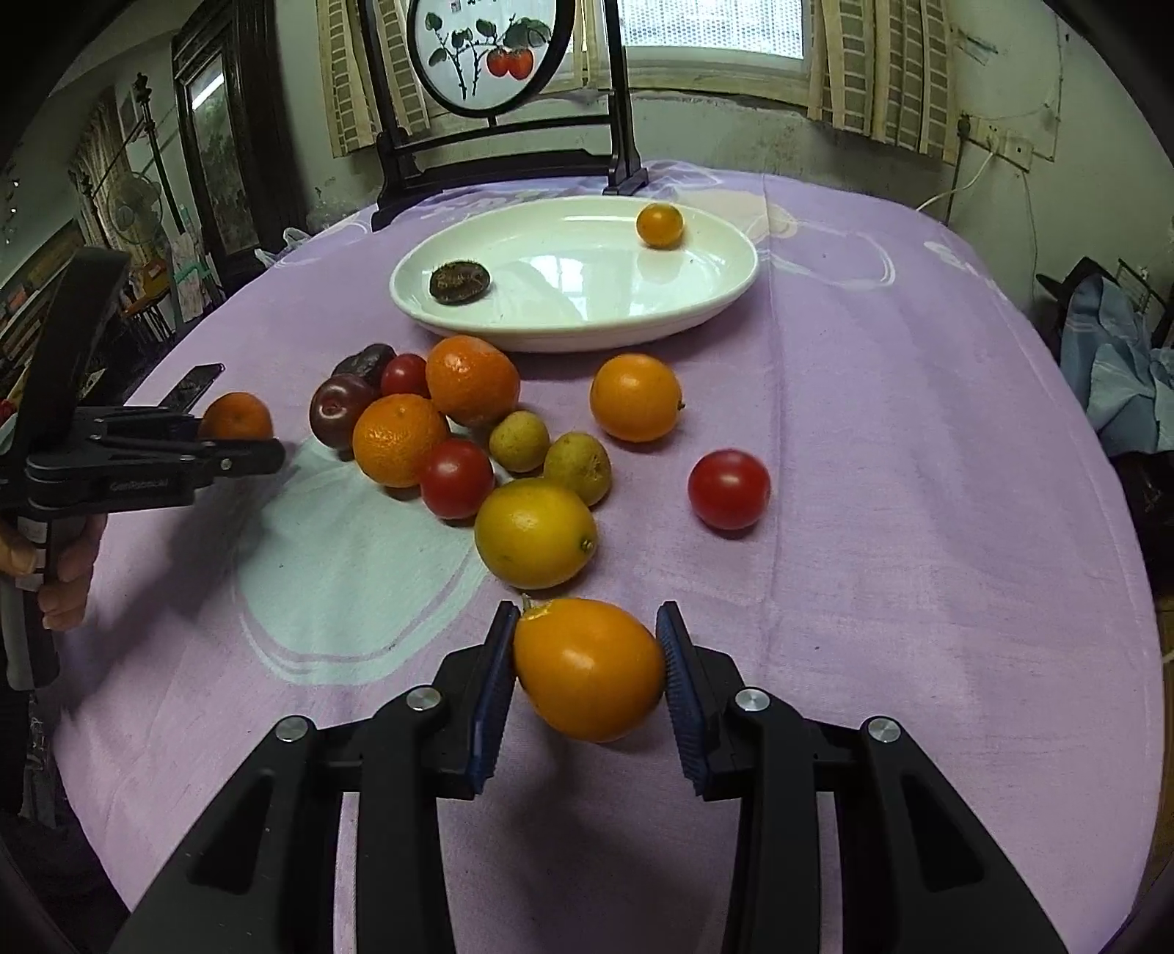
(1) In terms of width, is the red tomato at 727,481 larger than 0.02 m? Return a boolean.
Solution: true
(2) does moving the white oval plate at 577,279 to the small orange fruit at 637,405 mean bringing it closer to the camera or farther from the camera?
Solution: closer
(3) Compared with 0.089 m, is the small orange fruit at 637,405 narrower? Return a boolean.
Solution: true
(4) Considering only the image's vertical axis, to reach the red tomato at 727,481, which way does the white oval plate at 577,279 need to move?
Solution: down
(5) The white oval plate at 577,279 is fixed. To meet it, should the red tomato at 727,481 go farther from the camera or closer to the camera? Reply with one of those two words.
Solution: farther
